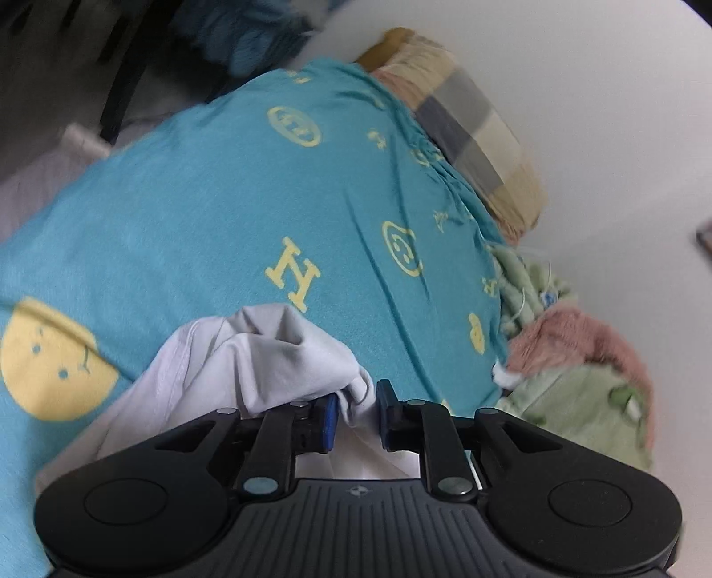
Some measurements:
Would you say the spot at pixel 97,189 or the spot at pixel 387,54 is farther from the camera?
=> spot at pixel 387,54
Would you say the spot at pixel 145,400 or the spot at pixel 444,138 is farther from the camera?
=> spot at pixel 444,138
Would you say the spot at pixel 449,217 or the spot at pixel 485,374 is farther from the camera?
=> spot at pixel 449,217
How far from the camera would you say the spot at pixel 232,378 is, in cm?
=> 12.3
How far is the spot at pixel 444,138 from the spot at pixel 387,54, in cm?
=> 32.8
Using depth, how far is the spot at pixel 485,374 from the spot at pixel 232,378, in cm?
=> 42.8
